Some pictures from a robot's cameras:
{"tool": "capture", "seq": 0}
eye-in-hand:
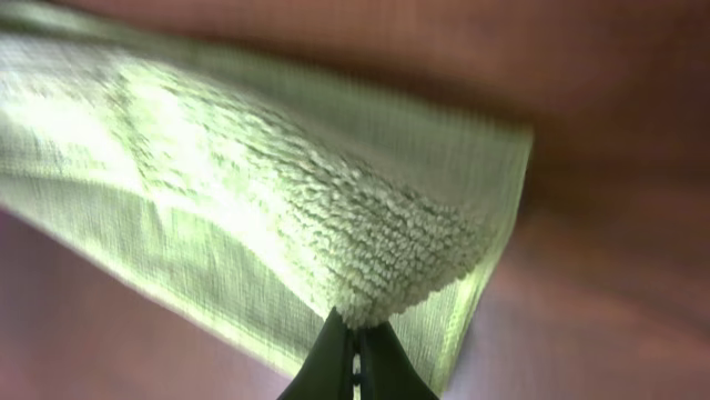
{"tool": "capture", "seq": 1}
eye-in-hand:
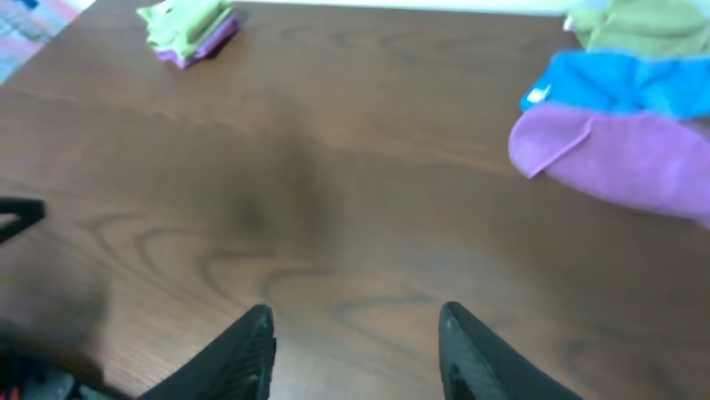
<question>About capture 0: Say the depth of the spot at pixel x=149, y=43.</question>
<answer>In camera coordinates, the spot at pixel x=149, y=43 has a depth of 6.9 inches.</answer>
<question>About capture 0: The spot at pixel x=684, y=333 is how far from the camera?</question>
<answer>The camera depth at the spot at pixel x=684, y=333 is 4.2 inches.</answer>
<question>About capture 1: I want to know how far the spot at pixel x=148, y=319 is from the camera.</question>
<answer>By my estimate, the spot at pixel x=148, y=319 is 17.4 inches from the camera.</answer>
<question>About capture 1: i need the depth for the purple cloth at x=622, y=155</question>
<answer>The estimated depth of the purple cloth at x=622, y=155 from the camera is 15.9 inches.</answer>
